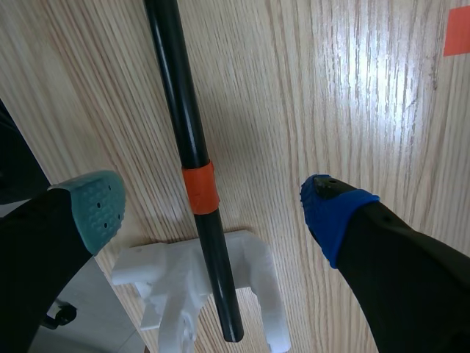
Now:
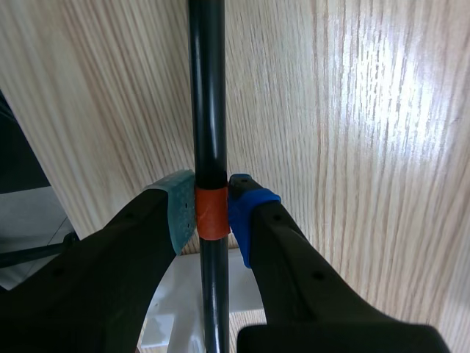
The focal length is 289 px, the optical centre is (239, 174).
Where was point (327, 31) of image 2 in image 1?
[283, 30]
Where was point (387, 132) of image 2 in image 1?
[349, 117]
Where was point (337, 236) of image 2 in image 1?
hidden
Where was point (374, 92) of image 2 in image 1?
[333, 81]
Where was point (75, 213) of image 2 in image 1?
hidden
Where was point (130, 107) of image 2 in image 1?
[115, 108]
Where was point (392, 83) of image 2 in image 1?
[349, 72]
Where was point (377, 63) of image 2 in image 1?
[332, 55]
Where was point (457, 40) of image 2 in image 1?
[403, 30]
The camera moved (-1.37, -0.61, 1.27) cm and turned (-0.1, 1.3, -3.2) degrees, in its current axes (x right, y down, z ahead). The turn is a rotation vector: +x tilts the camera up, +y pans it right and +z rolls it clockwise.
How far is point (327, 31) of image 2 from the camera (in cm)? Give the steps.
Same point in image 1: (283, 30)
Lens distortion: small
Without the rotation = (283, 30) rotated by (0.1, -1.3, 3.2) degrees = (284, 32)
Parallax in x = 284 - 327 = -43 px
Pixels from centre = 284 - 239 = 45 px
Depth = (focal length * move right - pixels from centre * move ahead) / parallax = (289 * (-1.37) - 45 * 1.27) / (-43) = (-395.93 - 57.15) / (-43) = -453.08 / (-43) = 10.5 cm
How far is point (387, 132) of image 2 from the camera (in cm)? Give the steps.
Same point in image 1: (349, 117)
Lens distortion: small
Without the rotation = (349, 117) rotated by (0.1, -1.3, 3.2) degrees = (345, 123)
Parallax in x = 345 - 387 = -42 px
Pixels from centre = 345 - 239 = 106 px
Depth = (focal length * move right - pixels from centre * move ahead) / parallax = (289 * (-1.37) - 106 * 1.27) / (-42) = (-395.93 - 134.62) / (-42) = -530.55 / (-42) = 12.6 cm
